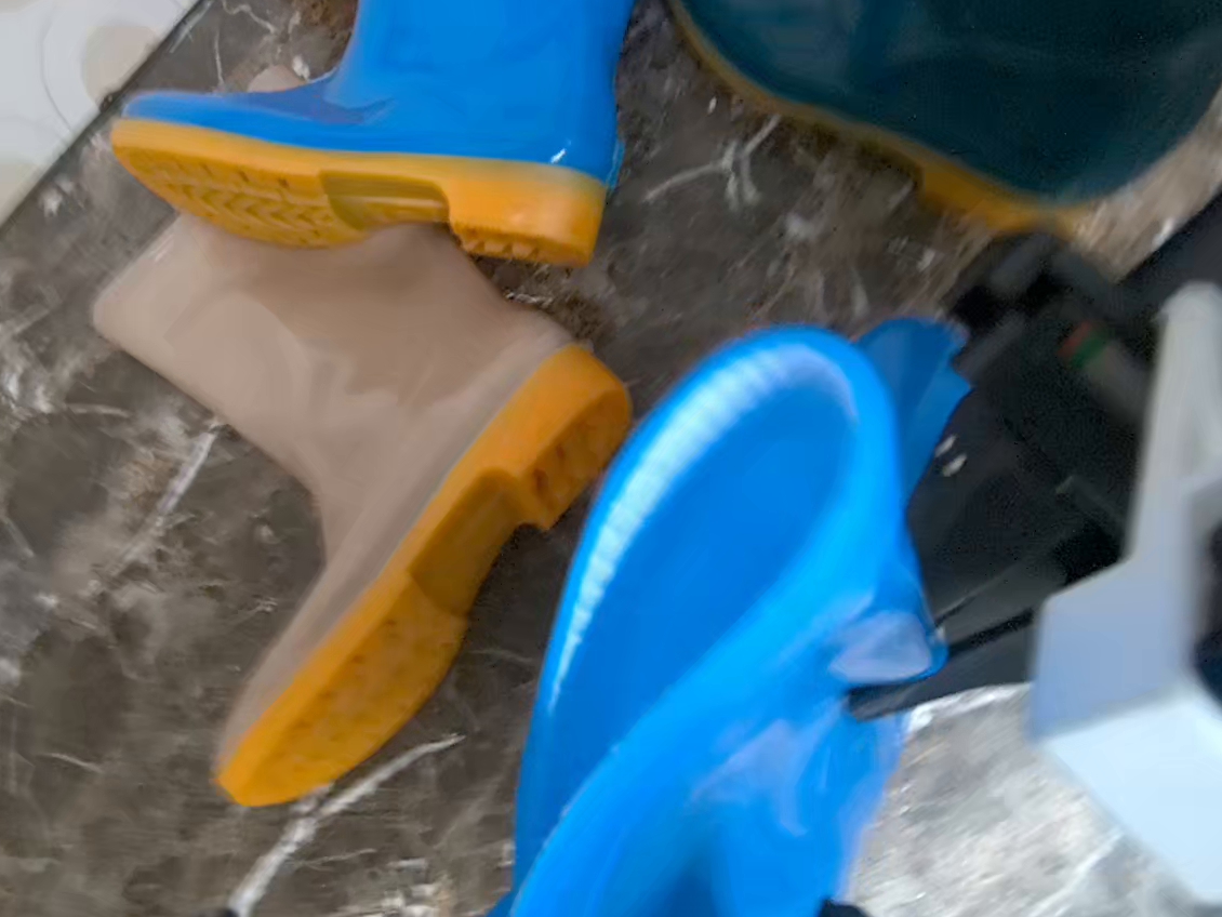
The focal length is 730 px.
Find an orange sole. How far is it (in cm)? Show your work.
Pixel: (359, 687)
Endpoints: (268, 804), (607, 369)
Size in pixels = √((607 − 268)² + (804 − 369)²) = 551 px
Actual size ≈ 22.7 cm
Depth = focal length × actual size ÷ size in pixels = 730 × 22.7 ÷ 551 = 30.1 cm
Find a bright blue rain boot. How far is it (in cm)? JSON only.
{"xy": [461, 119], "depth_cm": 31.0}
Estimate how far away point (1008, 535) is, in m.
0.148
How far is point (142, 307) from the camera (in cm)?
39.1
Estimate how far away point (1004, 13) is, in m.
0.260
